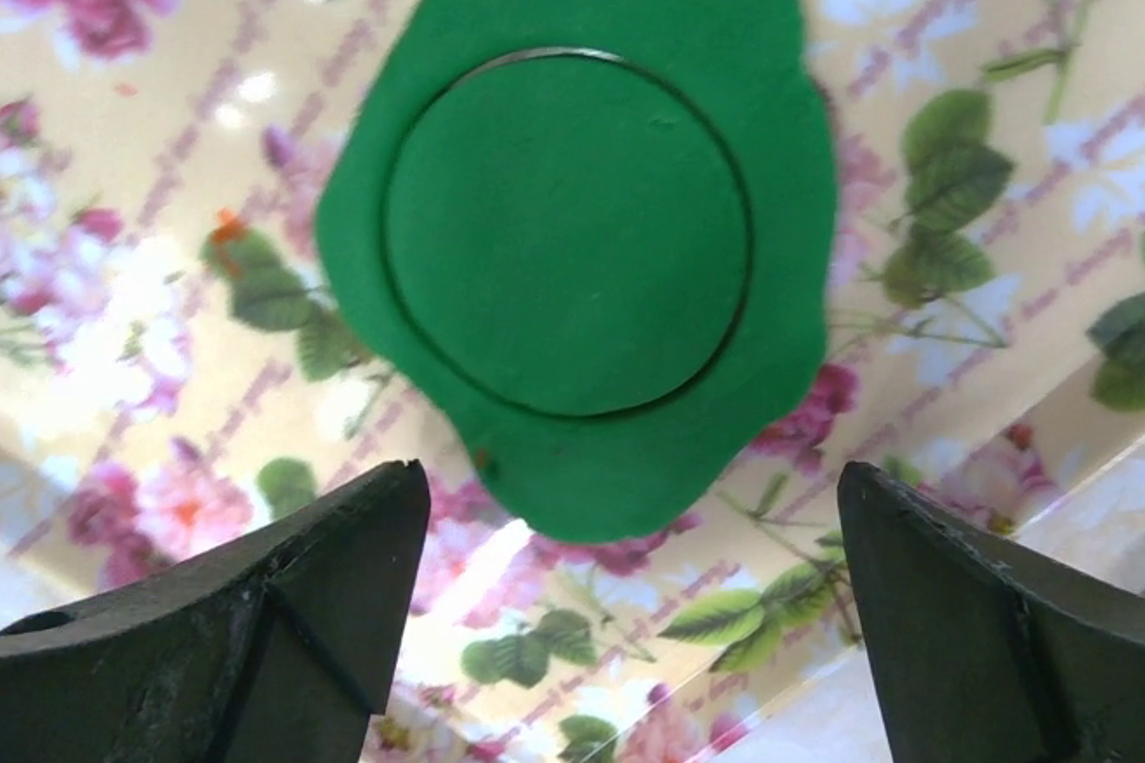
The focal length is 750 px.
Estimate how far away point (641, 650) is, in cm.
17.5
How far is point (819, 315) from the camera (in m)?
0.134
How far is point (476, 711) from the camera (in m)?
0.189
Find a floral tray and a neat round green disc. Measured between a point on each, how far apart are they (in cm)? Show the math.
Floral tray: at (1140, 94), depth ≈ 11.7 cm
Neat round green disc: at (567, 221), depth ≈ 12.8 cm
Difference across the image ≈ 9.3 cm
Depth difference = 12.8 - 11.7 = 1.1 cm
Total distance = sqrt(difference across the image^2 + depth difference^2) = sqrt(9.3^2 + 1.1^2) = 9.4 cm
